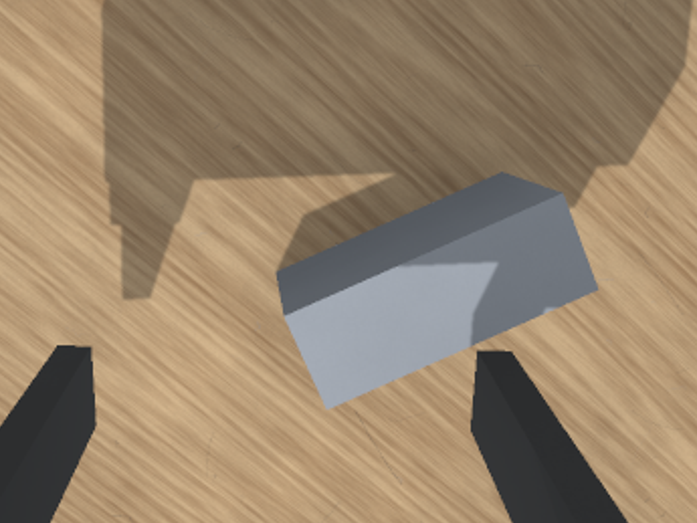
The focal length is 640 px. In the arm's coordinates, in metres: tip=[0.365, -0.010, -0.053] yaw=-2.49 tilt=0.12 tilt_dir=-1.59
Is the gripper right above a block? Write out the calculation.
Block: at (433, 283)
Going straight down, the gripper lands at: (273, 320)
Gap right in the image ≈ 0.034 m
Gap up in the image ≈ 0.020 m
Image right, in the arm's axes = (cos(yaw), sin(yaw)) = (cos(-2.49), sin(-2.49)) = (-0.795, -0.606)
Image up, in the arm's axes = (-sin(yaw), cos(yaw)) = (0.606, -0.795)
Move = gap right * image right + gap up * image up = 0.034 * (-0.795, -0.606) + 0.020 * (0.606, -0.795) = (-0.015, -0.037) m
Goal = tip + move = (0.365, -0.010) + (-0.015, -0.037) = (0.350, -0.047) m
Length of the move = sqrt((-0.015)^2 + (-0.037)^2) = 0.040 m
Lined up (within 0.02 m)? 0.040 >= 0.02, so no
